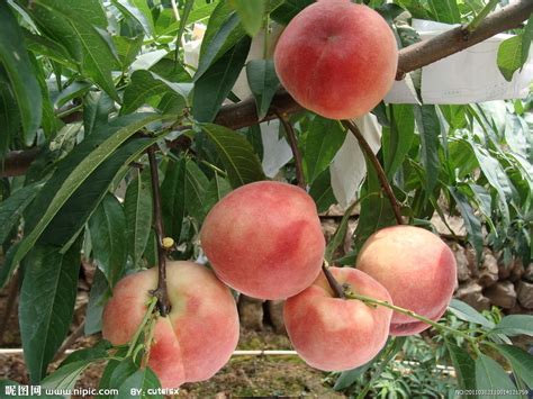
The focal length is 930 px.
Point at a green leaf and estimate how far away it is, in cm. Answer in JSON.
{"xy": [77, 174], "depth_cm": 50.6}
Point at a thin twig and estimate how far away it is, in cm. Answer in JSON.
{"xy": [160, 236], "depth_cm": 55.0}
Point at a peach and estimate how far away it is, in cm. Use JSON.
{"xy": [183, 325], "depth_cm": 52.9}
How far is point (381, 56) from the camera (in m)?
0.523
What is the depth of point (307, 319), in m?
0.558
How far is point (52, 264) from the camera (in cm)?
55.9
